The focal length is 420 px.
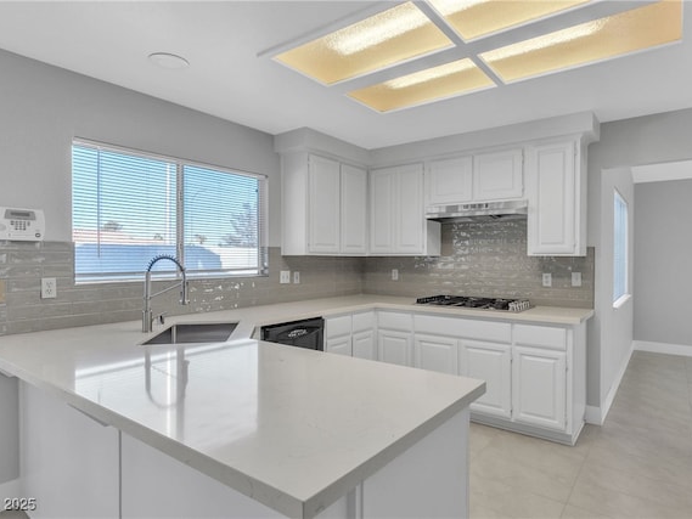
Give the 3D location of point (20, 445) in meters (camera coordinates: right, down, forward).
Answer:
(-1.74, 0.99, 2.29)

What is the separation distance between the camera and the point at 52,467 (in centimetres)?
188

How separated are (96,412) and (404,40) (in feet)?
6.78

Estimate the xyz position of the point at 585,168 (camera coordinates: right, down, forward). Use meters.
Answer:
(1.88, -0.71, 3.25)

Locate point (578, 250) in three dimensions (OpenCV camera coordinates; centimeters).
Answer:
(175, -6, 313)

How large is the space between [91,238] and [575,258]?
3.54m

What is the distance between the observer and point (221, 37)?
6.71 feet

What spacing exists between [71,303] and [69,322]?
0.37 ft

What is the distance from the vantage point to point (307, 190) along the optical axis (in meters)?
3.67

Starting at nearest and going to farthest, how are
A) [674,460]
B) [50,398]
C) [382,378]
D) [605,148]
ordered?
1. [382,378]
2. [50,398]
3. [674,460]
4. [605,148]

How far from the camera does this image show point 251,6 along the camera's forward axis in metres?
1.79

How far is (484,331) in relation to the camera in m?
3.21

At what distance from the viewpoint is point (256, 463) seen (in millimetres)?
821

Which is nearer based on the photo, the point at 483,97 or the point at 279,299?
the point at 483,97

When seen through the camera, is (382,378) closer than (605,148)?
Yes

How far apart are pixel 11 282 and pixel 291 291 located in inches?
82.4

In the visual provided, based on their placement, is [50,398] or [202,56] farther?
[202,56]

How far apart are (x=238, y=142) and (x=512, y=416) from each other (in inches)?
119

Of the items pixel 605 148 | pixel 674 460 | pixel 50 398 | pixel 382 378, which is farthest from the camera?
pixel 605 148

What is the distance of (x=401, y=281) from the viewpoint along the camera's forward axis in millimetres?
4498

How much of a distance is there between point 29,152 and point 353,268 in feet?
10.0

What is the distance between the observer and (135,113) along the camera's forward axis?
110 inches

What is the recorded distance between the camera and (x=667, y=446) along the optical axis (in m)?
2.85
